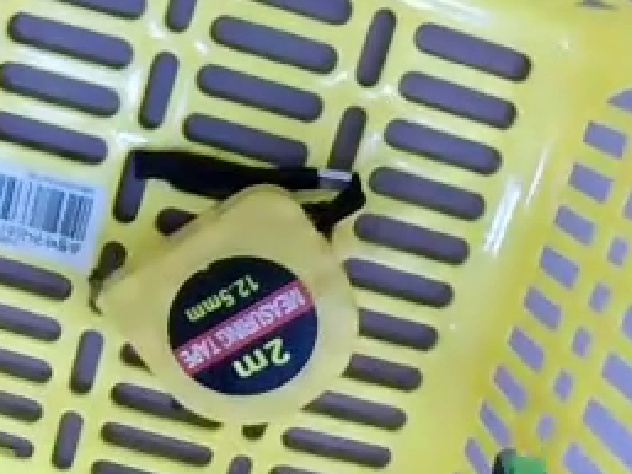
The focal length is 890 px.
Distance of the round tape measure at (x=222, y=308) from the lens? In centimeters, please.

23.1 cm

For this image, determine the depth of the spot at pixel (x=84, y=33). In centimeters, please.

23.2 cm

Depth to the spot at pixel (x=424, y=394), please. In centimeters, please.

27.0 cm

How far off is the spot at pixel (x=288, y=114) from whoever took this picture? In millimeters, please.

242 mm

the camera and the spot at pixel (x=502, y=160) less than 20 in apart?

yes

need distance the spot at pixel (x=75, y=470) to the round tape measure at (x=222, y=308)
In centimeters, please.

8.2 cm

